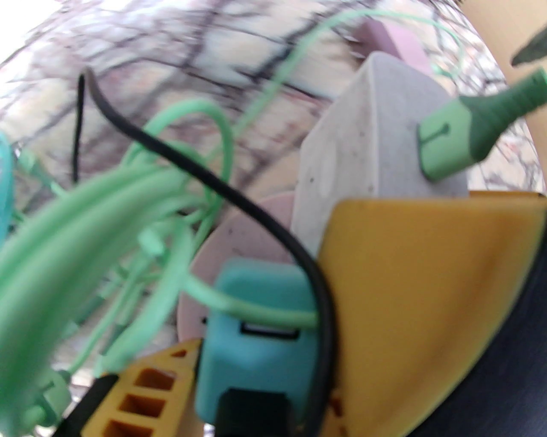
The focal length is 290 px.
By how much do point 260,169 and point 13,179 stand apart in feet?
0.44

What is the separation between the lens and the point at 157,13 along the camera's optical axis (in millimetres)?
134

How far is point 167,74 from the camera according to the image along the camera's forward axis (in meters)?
0.13

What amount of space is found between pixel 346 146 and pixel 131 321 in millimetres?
116

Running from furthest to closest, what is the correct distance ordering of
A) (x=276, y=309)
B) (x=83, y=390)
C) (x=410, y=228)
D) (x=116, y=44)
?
(x=116, y=44) → (x=83, y=390) → (x=276, y=309) → (x=410, y=228)

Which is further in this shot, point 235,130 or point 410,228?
point 235,130

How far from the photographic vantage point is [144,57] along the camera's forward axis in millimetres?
130

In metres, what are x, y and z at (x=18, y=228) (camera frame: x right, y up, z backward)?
(-0.120, -0.009, -0.109)

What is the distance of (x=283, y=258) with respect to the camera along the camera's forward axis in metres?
0.11

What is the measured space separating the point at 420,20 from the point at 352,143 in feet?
0.78

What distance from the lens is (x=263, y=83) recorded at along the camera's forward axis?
0.459 feet

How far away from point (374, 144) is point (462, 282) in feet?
0.12

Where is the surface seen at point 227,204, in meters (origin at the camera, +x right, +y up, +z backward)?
(-0.010, 0.003, -0.130)

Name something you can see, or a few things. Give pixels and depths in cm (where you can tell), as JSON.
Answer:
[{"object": "pink socket", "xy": [239, 238], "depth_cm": 10.8}, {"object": "green cable connector", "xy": [460, 132]}, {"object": "teal plug", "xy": [255, 340], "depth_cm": 5.5}, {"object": "white block plug", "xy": [367, 150], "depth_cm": 5.5}]

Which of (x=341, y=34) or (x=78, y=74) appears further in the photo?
(x=341, y=34)

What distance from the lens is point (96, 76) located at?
0.12 m

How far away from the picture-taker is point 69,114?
0.12 meters

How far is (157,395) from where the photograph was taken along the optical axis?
2.16 inches
